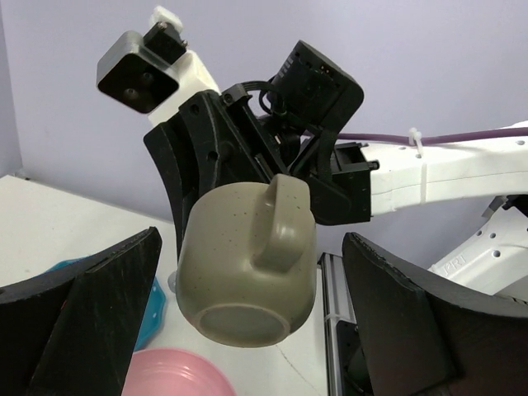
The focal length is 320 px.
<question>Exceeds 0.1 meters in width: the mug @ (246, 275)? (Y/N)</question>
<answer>N</answer>
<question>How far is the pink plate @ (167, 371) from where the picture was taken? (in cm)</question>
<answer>42.1 centimeters</answer>
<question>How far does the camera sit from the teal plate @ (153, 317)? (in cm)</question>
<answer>48.1 centimeters</answer>
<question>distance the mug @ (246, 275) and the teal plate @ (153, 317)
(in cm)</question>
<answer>42.4 centimeters</answer>
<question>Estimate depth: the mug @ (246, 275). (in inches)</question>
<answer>4.6 inches</answer>
